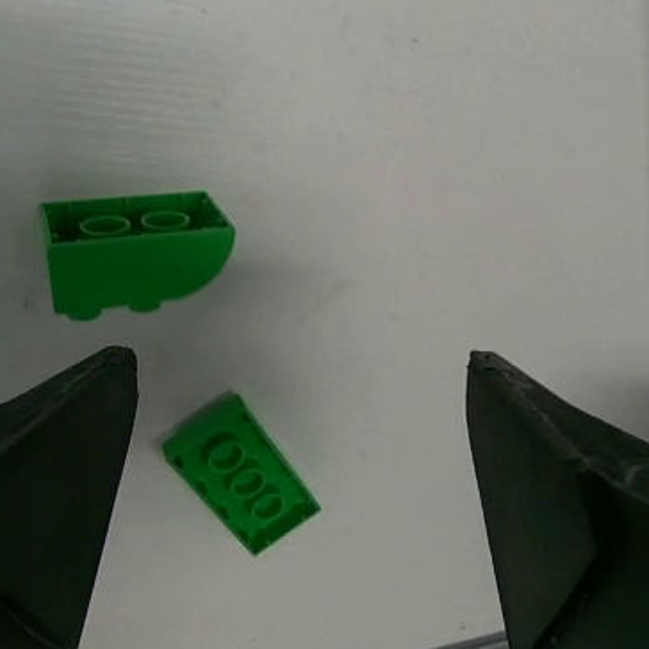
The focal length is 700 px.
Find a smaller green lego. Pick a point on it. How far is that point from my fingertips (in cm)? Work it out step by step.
Where the fingertips would meet: at (298, 365), depth ≈ 14.9 cm
Smaller green lego: at (220, 450), depth ≈ 24.4 cm
Ahead = object depth - fingertip depth = 24.4 - 14.9 = 9.5 cm
Right of the fingertips ≈ -3.1 cm
Down from the fingertips ≈ 4.0 cm
Straight-line distance = √(ahead² + right² + down²) = √(9.5² + (-3.1)² + 4.0²) = 10.8 cm
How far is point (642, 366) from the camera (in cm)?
33.2
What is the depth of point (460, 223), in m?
0.25
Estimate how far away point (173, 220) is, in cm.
19.8
